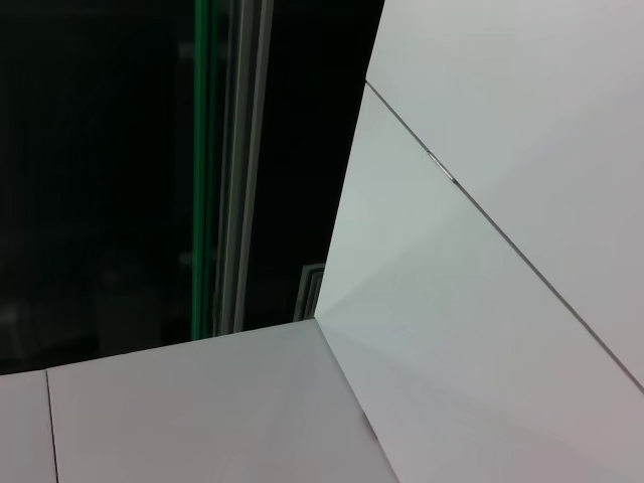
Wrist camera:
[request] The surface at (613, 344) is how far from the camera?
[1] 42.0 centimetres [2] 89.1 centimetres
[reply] 1
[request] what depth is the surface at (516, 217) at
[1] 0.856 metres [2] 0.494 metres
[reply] 2
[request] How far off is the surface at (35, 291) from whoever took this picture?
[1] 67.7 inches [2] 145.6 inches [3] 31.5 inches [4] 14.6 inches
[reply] 1
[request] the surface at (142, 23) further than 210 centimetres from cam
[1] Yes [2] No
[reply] 2
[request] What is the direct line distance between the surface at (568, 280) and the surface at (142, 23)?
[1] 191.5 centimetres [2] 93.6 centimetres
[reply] 2
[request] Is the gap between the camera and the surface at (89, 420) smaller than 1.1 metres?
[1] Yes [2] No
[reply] 1
